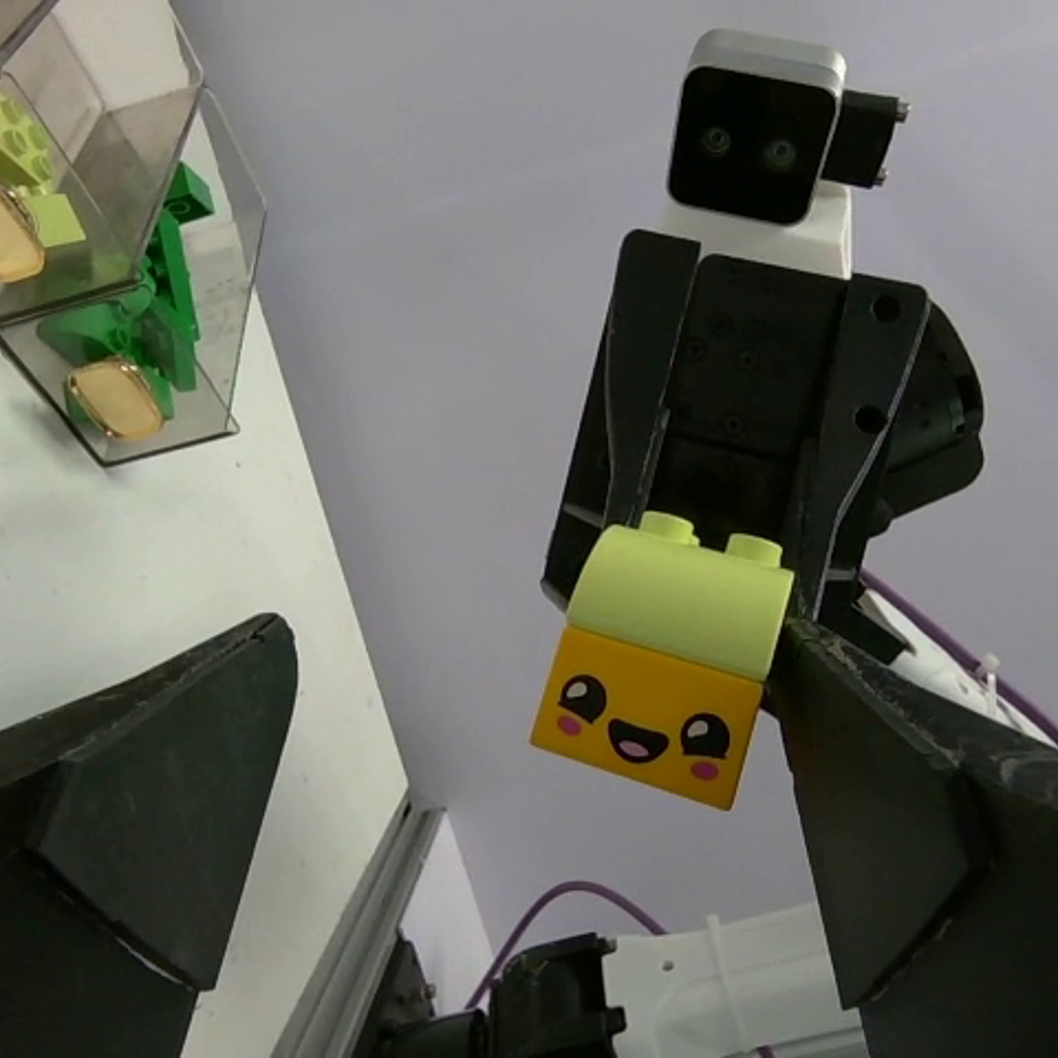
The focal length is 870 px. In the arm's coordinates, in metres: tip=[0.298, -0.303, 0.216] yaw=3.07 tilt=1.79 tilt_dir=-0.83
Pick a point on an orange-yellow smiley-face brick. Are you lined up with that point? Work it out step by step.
Orange-yellow smiley-face brick: at (646, 717)
Going straight down, the gripper lands at: (532, 634)
Gap right in the image: about 0.013 m
Gap up in the image: about -0.019 m
Image right, in the arm's axes = (cos(yaw), sin(yaw)) = (cos(3.07), sin(3.07)) = (-0.997, 0.072)
Image up, in the arm's axes = (-sin(yaw), cos(yaw)) = (-0.072, -0.997)
Move = gap right * image right + gap up * image up = 0.013 * (-0.997, 0.072) + (-0.019) * (-0.072, -0.997) = (-0.012, 0.020) m
New position = tip + move = (0.298, -0.303) + (-0.012, 0.020) = (0.286, -0.283) m
Length of the move = sqrt((-0.012)^2 + 0.020^2) = 0.023 m
Lined up (within 0.02 m)? 0.023 >= 0.02, so no
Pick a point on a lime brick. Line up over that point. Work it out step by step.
Lime brick: at (3, 144)
Going straight down, the gripper lands at: (532, 634)
Gap right in the image: about -0.193 m
Gap up in the image: about 0.152 m
Image right, in the arm's axes = (cos(yaw), sin(yaw)) = (cos(3.07), sin(3.07)) = (-0.997, 0.072)
Image up, in the arm's axes = (-sin(yaw), cos(yaw)) = (-0.072, -0.997)
Move = gap right * image right + gap up * image up = -0.193 * (-0.997, 0.072) + 0.152 * (-0.072, -0.997) = (0.181, -0.165) m
New position = tip + move = (0.298, -0.303) + (0.181, -0.165) = (0.479, -0.468) m
Length of the move = sqrt(0.181^2 + (-0.165)^2) = 0.245 m
Already lined up (within 0.02 m)? 0.245 >= 0.02, so no
